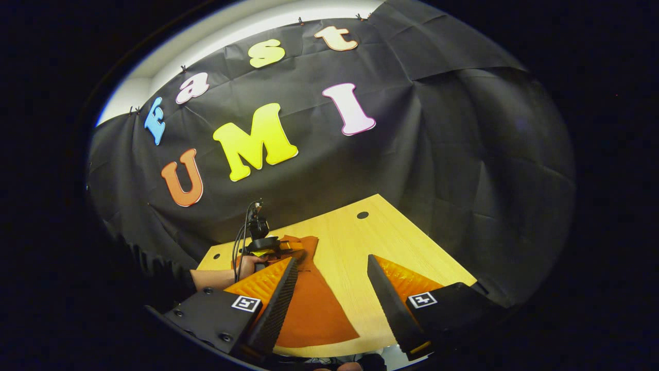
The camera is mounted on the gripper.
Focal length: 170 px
Q1. In this picture, how far from the camera is the garment near <309, 309>?
[A] 31.4 cm
[B] 16.2 cm
A1. A

Q2. What's the distance from my viewpoint to the spot at <439, 219>?
[A] 82.9 cm
[B] 53.1 cm
[C] 129.5 cm
[D] 202.3 cm
A2. A

Q3. What's the distance from my viewpoint to the spot at <317, 195>?
[A] 78.3 cm
[B] 36.2 cm
[C] 169.1 cm
[D] 16.8 cm
A3. A

